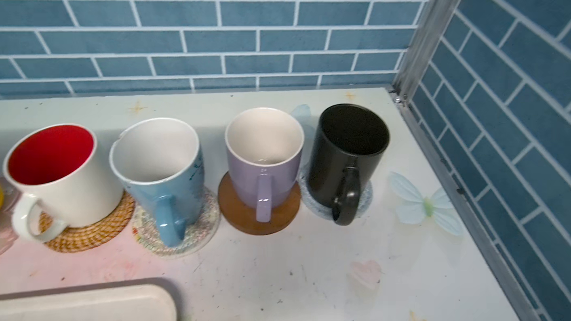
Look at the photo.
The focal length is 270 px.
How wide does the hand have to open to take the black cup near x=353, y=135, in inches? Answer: approx. 2.8 inches
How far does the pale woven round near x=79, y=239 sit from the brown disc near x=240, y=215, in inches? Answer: approx. 7.6 inches
